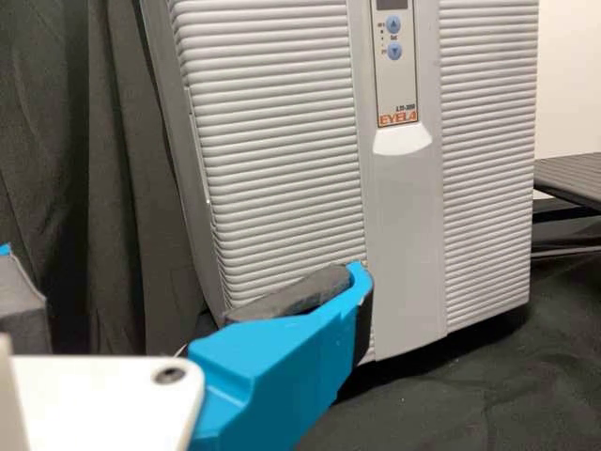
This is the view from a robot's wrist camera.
Along the viewing direction, how far away is point 225,167? 28.8 centimetres.
In this picture, how far from the camera is point 368,243? 34.7 centimetres.
What distance separates point 488,402 from the camera? 34.5 centimetres.
How far off is point 322,114 from whoever took this picture? 30.5 centimetres.
